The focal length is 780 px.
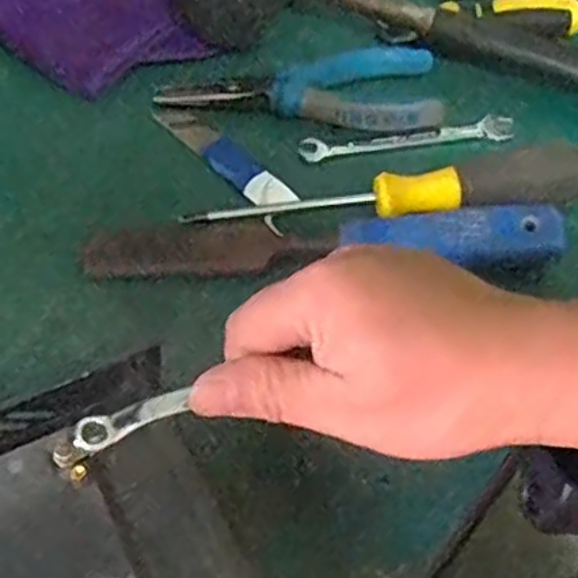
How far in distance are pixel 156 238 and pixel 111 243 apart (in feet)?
0.071

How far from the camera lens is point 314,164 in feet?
1.369

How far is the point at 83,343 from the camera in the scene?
349mm

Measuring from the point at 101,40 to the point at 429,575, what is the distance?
0.350 m

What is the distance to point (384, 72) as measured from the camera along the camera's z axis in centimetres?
45.5

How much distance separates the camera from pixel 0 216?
39.9cm

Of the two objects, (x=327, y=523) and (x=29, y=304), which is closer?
(x=327, y=523)

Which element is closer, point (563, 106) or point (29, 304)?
point (29, 304)

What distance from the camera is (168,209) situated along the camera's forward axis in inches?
15.65

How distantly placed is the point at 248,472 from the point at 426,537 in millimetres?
74

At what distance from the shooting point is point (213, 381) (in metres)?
0.259

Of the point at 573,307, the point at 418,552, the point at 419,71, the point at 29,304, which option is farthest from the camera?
the point at 419,71

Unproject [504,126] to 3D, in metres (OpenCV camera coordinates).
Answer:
(0.122, -0.092, 0.440)

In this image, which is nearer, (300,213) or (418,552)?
(418,552)

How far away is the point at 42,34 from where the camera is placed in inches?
18.52

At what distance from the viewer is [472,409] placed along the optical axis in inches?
9.16

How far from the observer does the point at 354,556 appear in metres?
0.300

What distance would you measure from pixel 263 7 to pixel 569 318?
274 millimetres

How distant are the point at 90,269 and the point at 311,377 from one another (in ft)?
0.543

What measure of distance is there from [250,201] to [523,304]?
182mm

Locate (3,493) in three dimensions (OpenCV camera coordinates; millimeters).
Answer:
(-93, 67, 258)

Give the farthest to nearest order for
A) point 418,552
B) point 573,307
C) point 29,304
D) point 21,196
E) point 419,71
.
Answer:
1. point 419,71
2. point 21,196
3. point 29,304
4. point 418,552
5. point 573,307

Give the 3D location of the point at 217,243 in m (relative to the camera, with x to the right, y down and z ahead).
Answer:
(-0.034, -0.022, 0.381)
